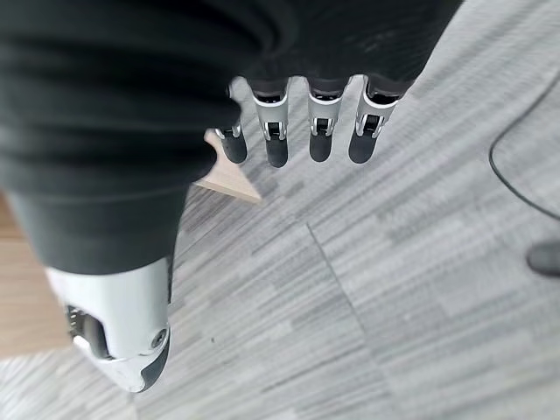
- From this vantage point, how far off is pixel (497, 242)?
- approx. 50.6 centimeters
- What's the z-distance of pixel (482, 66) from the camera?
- approx. 53.7 centimeters
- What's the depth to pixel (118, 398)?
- approx. 108.9 centimeters
